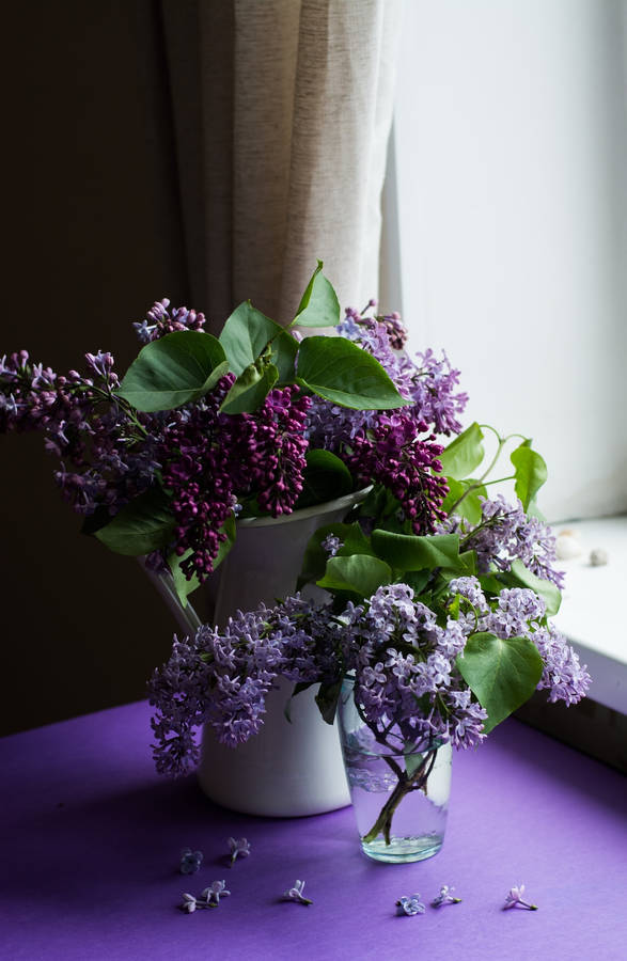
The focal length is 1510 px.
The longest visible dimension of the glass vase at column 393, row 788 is 13.3 cm.
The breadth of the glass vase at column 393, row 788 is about 7.3 cm.
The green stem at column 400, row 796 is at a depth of 102.9 cm.
